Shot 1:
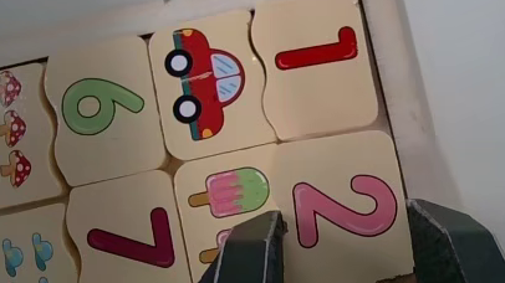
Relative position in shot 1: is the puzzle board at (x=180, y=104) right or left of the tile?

right

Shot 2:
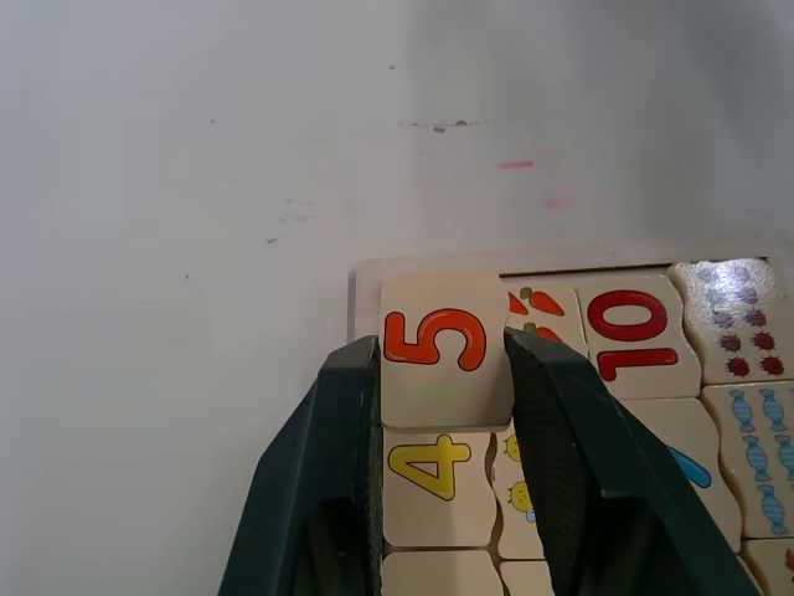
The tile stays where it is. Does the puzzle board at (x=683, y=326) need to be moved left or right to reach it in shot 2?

left

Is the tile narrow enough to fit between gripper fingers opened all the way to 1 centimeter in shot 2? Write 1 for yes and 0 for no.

0

